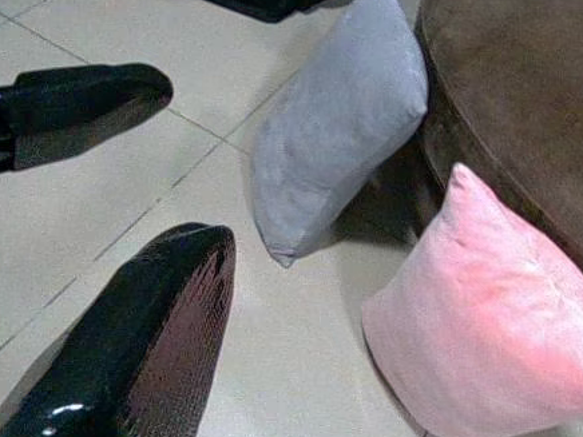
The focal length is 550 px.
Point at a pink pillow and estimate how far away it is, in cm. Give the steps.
Location: (487, 326)
Edge pixels: (432, 220), (534, 431)
Apparent size = √((534 - 432)² + (431 - 220)²) = 234 px
Physical size ≈ 23.7 cm
Depth = focal length · physical size / apparent size = 550 · 23.7 / 234 = 55.7 cm
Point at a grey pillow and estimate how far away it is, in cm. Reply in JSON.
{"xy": [334, 111], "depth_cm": 71.6}
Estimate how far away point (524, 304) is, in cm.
50.2
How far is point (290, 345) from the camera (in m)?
0.799
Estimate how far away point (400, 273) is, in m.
0.654
